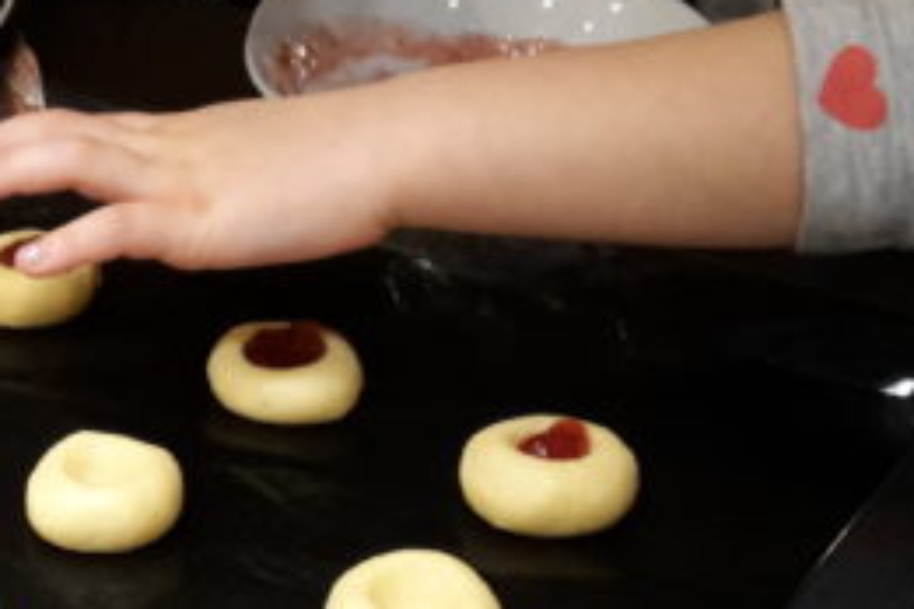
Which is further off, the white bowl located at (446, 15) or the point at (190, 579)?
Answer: the white bowl located at (446, 15)
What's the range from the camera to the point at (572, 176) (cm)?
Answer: about 66.1 cm
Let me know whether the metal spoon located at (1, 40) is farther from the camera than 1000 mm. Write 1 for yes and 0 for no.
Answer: 0
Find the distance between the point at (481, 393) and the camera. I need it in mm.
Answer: about 742 mm
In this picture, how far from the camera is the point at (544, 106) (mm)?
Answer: about 660 mm
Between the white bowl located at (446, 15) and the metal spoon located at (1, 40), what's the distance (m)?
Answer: about 0.142 m
